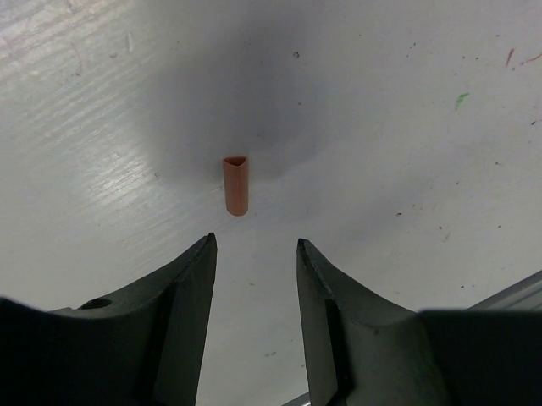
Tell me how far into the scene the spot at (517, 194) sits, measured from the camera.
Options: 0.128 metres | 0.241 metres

0.241 metres

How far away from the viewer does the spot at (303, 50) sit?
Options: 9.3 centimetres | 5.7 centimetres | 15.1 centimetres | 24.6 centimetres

15.1 centimetres

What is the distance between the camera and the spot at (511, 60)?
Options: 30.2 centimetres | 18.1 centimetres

18.1 centimetres

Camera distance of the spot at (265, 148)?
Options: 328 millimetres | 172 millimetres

172 millimetres

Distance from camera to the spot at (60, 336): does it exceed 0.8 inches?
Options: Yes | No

Yes

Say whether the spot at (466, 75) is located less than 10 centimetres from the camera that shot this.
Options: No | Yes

No

